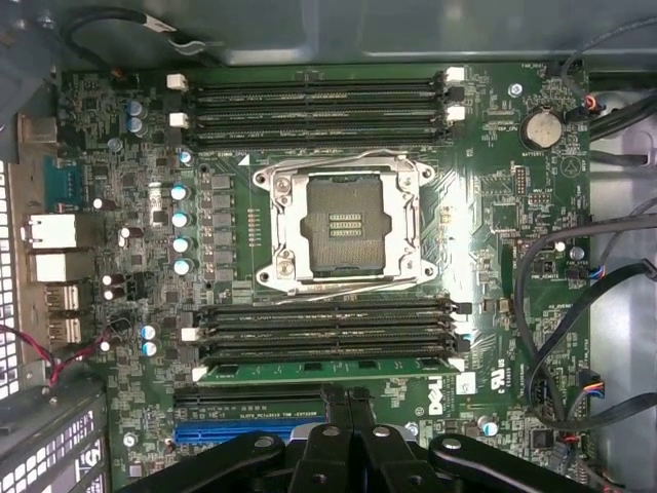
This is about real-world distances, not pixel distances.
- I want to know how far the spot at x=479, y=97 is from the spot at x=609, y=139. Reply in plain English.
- The segment joining the spot at x=479, y=97 and the spot at x=609, y=139 has a length of 9.2 cm.
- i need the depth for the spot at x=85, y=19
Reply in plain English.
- The depth of the spot at x=85, y=19 is 17.3 cm.
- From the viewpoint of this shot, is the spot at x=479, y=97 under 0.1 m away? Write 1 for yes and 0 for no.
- 0
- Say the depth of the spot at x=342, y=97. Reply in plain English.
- In this image, the depth of the spot at x=342, y=97 is roughly 22.9 cm.
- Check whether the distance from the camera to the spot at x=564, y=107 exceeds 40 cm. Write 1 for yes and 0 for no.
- 0
